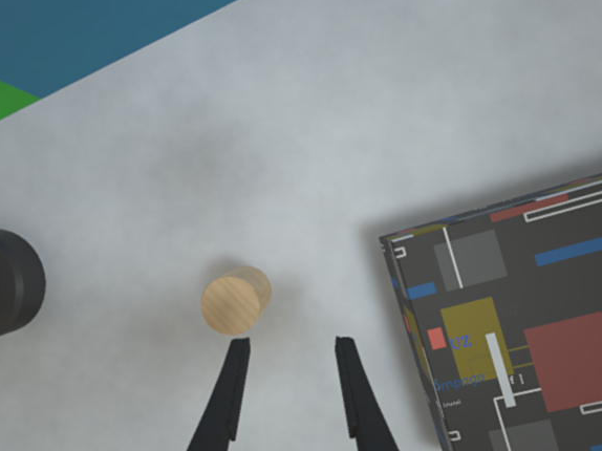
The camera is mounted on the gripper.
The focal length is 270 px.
Estimate depth: the cylinder located at (235, 300).
=> 17.1 cm
please estimate depth for point (441, 208)
=> 19.8 cm
Out of the box located at (528, 333) and point (55, 444), which is closer in?
=> The box located at (528, 333)
the depth at point (485, 184)?
=> 19.5 cm
the camera and point (99, 415) less than 10 cm apart? Return a boolean.
=> False
distance camera point (296, 86)
=> 20.6 cm
How far do you reckon point (145, 432) is from point (485, 184)?
=> 32.9 cm
